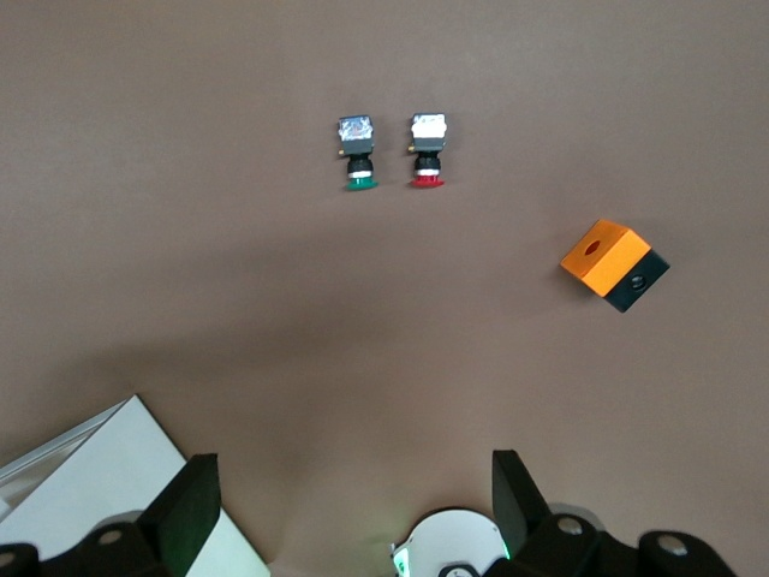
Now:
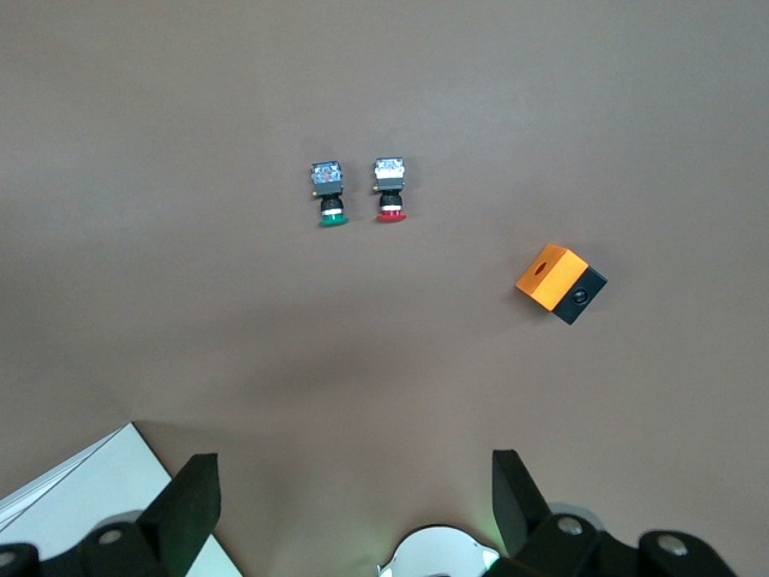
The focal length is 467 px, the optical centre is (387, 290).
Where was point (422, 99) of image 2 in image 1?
[470, 43]
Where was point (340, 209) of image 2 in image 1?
[369, 172]
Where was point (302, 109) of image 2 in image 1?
[329, 51]
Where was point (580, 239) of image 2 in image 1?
[639, 215]
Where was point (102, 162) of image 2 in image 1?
[97, 106]
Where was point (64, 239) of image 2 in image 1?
[56, 194]
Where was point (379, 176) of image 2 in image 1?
[416, 134]
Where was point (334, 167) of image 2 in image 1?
[365, 122]
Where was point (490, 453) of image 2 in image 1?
[517, 438]
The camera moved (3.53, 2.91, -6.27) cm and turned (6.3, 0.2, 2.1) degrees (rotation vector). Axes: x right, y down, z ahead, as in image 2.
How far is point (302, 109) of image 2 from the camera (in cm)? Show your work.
Same point in image 1: (329, 51)
Lens distortion: small
Corrected for the turn = (329, 51) rotated by (-6.3, -0.2, -2.1) degrees = (323, 115)
Shift in x = 323 − 302 = 21 px
Pixels from centre = 323 − 387 = -64 px
Depth = (focal length × move right − pixels from centre × move ahead) / shift = (467 × 3.53 − (-64) × (-6.27)) / 21 = (1648.51 − 401.28) / 21 = 1247.23 / 21 = 59.4 cm
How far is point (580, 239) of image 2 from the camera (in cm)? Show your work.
Same point in image 1: (639, 215)
Lens distortion: small
Corrected for the turn = (639, 215) rotated by (-6.3, -0.2, -2.1) degrees = (632, 258)
Shift in x = 632 − 580 = 52 px
Pixels from centre = 632 − 387 = 245 px
Depth = (focal length × move right − pixels from centre × move ahead) / shift = (467 × 3.53 − 245 × (-6.27)) / 52 = (1648.51 − (-1536.15)) / 52 = 3184.66 / 52 = 61.2 cm
